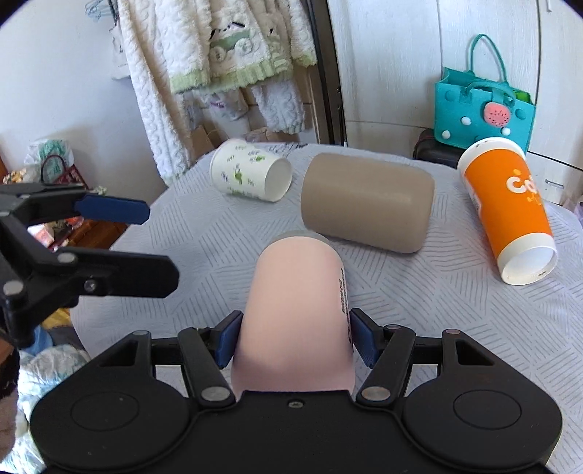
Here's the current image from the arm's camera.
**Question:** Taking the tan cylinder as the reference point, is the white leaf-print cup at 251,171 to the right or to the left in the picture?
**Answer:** left

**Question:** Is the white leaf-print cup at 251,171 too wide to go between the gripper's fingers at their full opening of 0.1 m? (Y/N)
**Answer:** N

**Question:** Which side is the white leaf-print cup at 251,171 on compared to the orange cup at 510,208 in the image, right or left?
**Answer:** left

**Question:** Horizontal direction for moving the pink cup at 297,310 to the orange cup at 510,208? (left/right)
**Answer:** right

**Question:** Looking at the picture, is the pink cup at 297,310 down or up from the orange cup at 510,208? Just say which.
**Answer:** down

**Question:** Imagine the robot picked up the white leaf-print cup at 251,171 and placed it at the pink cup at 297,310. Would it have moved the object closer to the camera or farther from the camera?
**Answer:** closer

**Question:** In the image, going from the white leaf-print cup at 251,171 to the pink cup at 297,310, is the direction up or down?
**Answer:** down

